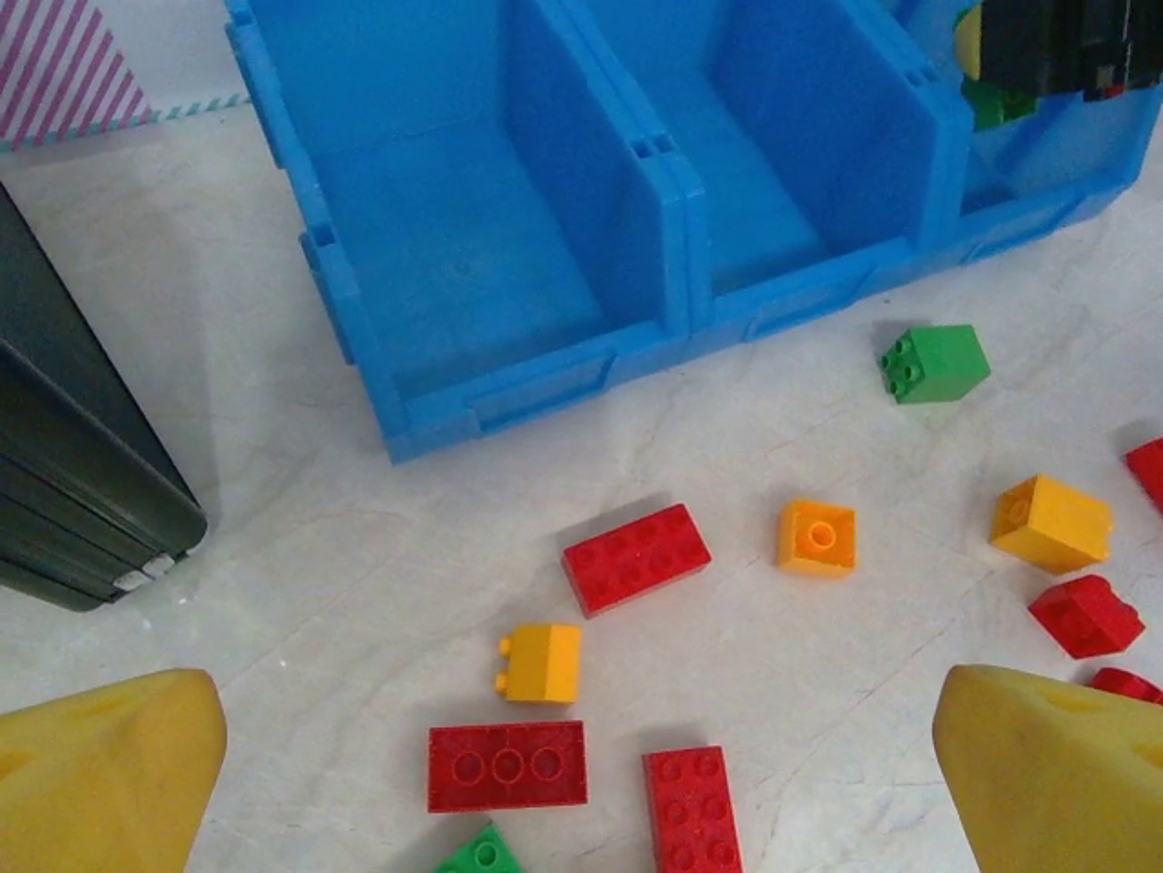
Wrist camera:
Let's figure out how wide the red brick at pixel [635, 555] is. Round it. -> 3 cm or so.
Whats the length of the red brick at pixel [635, 555]
Round it. -> Maybe 7 cm.
How far off is the yellow brick at pixel [542, 662] from the green brick at pixel [934, 362]? Round it. -> Roughly 26 cm.
farther from camera: the yellow brick at pixel [542, 662] or the orange brick at pixel [816, 537]? -> The orange brick, by depth.
For the log: distance between the orange brick at pixel [816, 537] and the red brick at pixel [635, 555]? Round it. -> That's roughly 9 cm.
From the camera, how far is the red brick at pixel [635, 555]? Round it. -> The red brick at pixel [635, 555] sits about 33 cm away.
